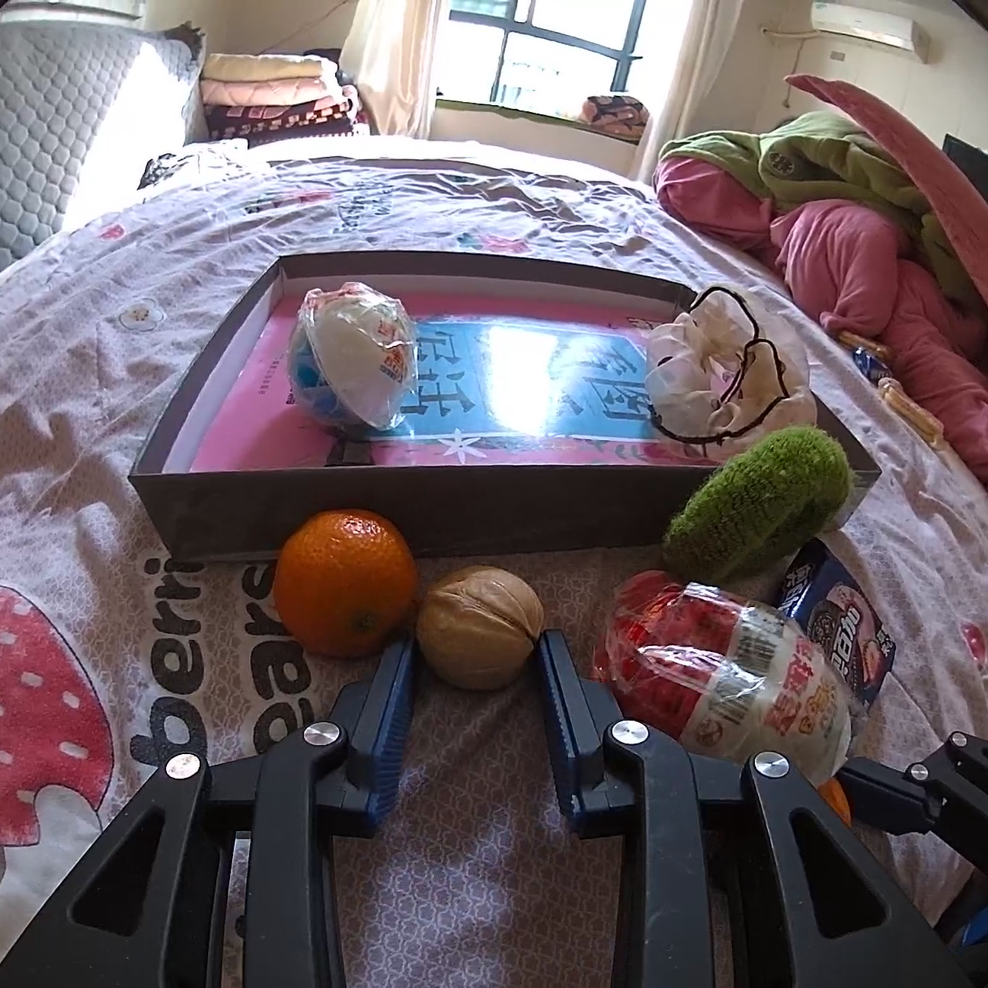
**i need the depth for the grey shallow box
(A) 53.1 cm
(B) 12.7 cm
(C) 32.9 cm
(D) 20.4 cm**
B

**Who's closer to the camera, the wrapped white ball at (354, 355) or the wrapped red-and-white ball at (724, 678)?
(A) the wrapped red-and-white ball
(B) the wrapped white ball**
A

**How far away from the viewer does the walnut sit?
(A) 16.6 cm
(B) 11.0 cm
(C) 7.3 cm
(D) 4.8 cm**
B

**Work out how far the grey shallow box at (276, 519) is from the white pouch at (717, 374).
(A) 20.3 cm
(B) 36.8 cm
(C) 66.5 cm**
A

